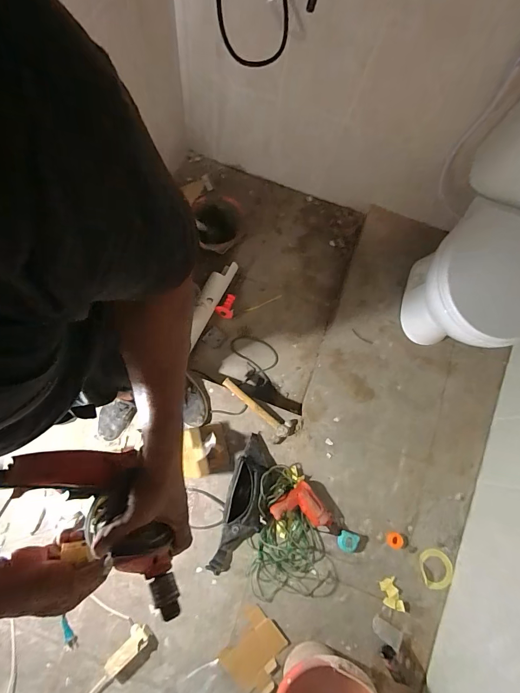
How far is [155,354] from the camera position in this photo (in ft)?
1.24

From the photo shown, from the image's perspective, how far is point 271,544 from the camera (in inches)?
49.08

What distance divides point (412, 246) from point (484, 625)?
1.34 meters

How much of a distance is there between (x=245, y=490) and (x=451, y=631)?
77.3cm

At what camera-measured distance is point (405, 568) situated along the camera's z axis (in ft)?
4.18

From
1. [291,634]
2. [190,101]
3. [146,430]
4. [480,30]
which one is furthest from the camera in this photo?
[190,101]

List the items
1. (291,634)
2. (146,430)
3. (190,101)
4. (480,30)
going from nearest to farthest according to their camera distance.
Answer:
(146,430)
(480,30)
(291,634)
(190,101)

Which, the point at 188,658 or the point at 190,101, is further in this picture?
the point at 190,101

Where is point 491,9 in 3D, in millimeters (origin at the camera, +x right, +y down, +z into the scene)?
(624, -921, 1042)

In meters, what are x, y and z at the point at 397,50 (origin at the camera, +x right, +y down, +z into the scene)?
(0.416, -0.912, 1.146)

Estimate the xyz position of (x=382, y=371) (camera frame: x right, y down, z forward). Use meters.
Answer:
(0.477, 0.101, 1.462)

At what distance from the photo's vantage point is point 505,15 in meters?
1.04

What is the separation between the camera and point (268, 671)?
116.4 cm

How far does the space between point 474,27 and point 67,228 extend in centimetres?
137.1

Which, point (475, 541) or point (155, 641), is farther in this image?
point (475, 541)

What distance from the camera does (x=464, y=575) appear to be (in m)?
1.26

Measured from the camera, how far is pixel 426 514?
1.37 metres

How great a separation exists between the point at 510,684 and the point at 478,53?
1716 mm

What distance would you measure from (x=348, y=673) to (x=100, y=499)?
107.0cm

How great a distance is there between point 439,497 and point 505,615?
1.203 ft

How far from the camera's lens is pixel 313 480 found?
133.6 cm

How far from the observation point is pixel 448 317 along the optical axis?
1.20 metres

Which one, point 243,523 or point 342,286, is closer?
point 243,523
